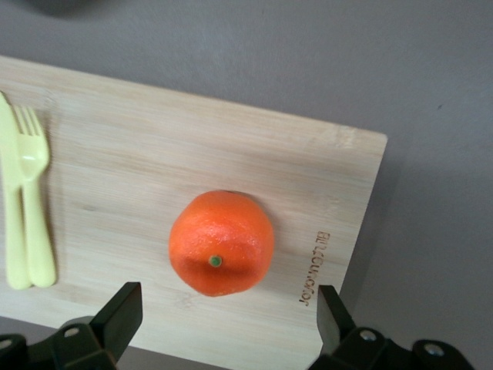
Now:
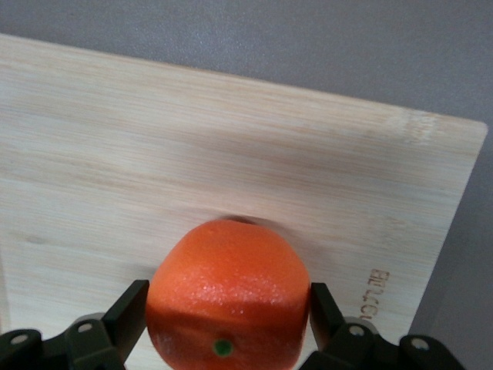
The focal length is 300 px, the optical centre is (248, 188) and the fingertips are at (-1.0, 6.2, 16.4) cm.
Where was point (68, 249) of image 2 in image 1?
[111, 215]
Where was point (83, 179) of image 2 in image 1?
[125, 166]
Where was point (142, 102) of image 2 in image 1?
[168, 116]
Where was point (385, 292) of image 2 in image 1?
[328, 248]
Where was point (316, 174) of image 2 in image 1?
[279, 165]
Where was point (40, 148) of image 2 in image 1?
[98, 145]
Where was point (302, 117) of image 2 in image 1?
[270, 128]
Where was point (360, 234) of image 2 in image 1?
[309, 207]
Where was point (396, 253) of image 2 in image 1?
[333, 220]
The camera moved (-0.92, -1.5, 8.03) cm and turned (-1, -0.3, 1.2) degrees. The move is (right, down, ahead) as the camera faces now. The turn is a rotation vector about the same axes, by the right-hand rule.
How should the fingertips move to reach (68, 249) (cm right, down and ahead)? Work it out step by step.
Same point in image 1: (111, 215)
Lens distortion: small
Corrected for the turn = (111, 215) rotated by (1, 0.3, -1.2) degrees = (114, 213)
Disparity in x = 114 - 68 = 46 px
Pixels from centre = 114 - 248 = -134 px
Depth = (focal length * move right - pixels from centre * move ahead) / disparity = (300 * (-0.92) - (-134) * 8.03) / 46 = (-276 - (-1076.02)) / 46 = 800.02 / 46 = 17.4 cm
Right of the camera ≈ -10.6 cm
Down from the camera ≈ 3.6 cm
Offset = (right, down, depth) - fingertips = (-10.6, 3.6, 17.4) - (-1.0, 6.2, 16.4) = (-9.6, -2.6, 1.0) cm
Is that point where the fingertips would close? no
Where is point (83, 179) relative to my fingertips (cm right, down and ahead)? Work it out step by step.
Same point in image 1: (125, 166)
Lens distortion: small
Corrected for the turn = (125, 166) rotated by (1, 0.3, -1.2) degrees = (126, 163)
Disparity in x = 126 - 83 = 43 px
Pixels from centre = 126 - 248 = -122 px
Depth = (focal length * move right - pixels from centre * move ahead) / disparity = (300 * (-0.92) - (-122) * 8.03) / 43 = (-276 - (-979.66)) / 43 = 703.66 / 43 = 16.4 cm
Right of the camera = (x - centre x) * depth / focal length = (83 - 248) * 16.4 / 300 = -9.0 cm
Down from the camera = (y - centre y) * depth / focal length = (179 - 188) * 16.4 / 300 = -0.5 cm
Offset = (right, down, depth) - fingertips = (-9.0, -0.5, 16.4) - (-1.0, 6.2, 16.4) = (-8.0, -6.7, 0.0) cm
Is that point where the fingertips would close? no
